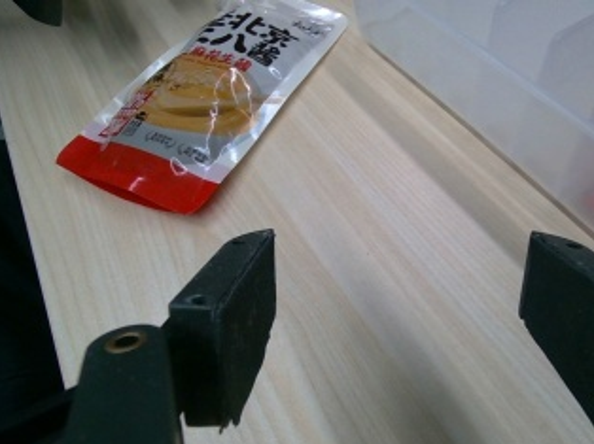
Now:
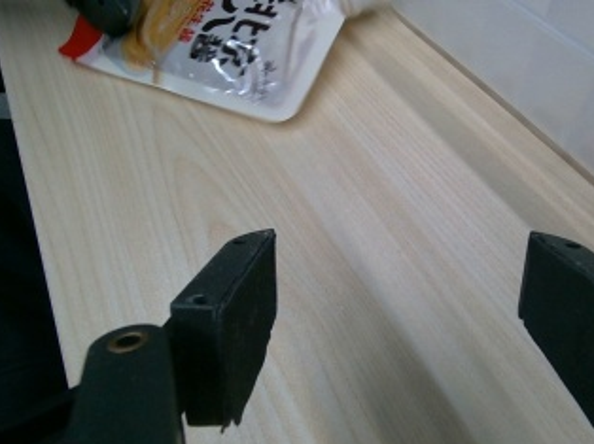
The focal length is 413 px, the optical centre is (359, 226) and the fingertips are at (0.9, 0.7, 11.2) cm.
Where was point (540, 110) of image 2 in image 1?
[491, 126]
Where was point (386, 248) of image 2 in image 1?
[356, 251]
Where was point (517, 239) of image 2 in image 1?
[473, 240]
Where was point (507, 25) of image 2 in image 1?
[456, 53]
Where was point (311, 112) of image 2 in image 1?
[287, 130]
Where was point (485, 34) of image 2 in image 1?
[439, 61]
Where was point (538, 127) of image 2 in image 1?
[490, 141]
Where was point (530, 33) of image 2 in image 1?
[474, 60]
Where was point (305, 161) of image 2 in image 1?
[283, 175]
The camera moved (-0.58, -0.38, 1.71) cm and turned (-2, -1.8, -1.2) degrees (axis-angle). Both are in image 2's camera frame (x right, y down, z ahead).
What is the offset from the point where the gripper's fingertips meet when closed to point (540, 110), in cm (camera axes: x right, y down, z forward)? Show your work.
Same point in image 1: (491, 126)
Lens distortion: small
Corrected for the turn = (491, 126) rotated by (2, 1.8, 1.2) degrees = (509, 112)
Parallax in x = 509 - 540 = -31 px
Pixels from centre = 509 - 359 = 150 px
Depth = (focal length * move right - pixels from centre * move ahead) / parallax = (413 * (-0.58) - 150 * 1.71) / (-31) = (-239.54 - 256.5) / (-31) = -496.04 / (-31) = 16.0 cm
Right of the camera = (x - centre x) * depth / focal length = (540 - 359) * 16.0 / 413 = 7.0 cm
Down from the camera = (y - centre y) * depth / focal length = (110 - 226) * 16.0 / 413 = -4.5 cm
Offset = (right, down, depth) - fingertips = (7.0, -4.5, 16.0) - (0.9, 0.7, 11.2) = (6.1, -5.2, 4.8) cm
If I closed now, would that point be between the fingertips? no
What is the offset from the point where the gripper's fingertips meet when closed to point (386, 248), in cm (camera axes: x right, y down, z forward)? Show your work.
Same point in image 1: (356, 251)
Lens distortion: small
Corrected for the turn = (356, 251) rotated by (2, 1.8, 1.2) degrees = (369, 237)
Parallax in x = 369 - 386 = -17 px
Pixels from centre = 369 - 359 = 10 px
Depth = (focal length * move right - pixels from centre * move ahead) / parallax = (413 * (-0.58) - 10 * 1.71) / (-17) = (-239.54 - 17.1) / (-17) = -256.64 / (-17) = 15.1 cm
Right of the camera = (x - centre x) * depth / focal length = (386 - 359) * 15.1 / 413 = 1.0 cm
Down from the camera = (y - centre y) * depth / focal length = (248 - 226) * 15.1 / 413 = 0.8 cm
Offset = (right, down, depth) - fingertips = (1.0, 0.8, 15.1) - (0.9, 0.7, 11.2) = (0.1, 0.1, 3.9) cm
If I closed now, would that point be between the fingertips? no
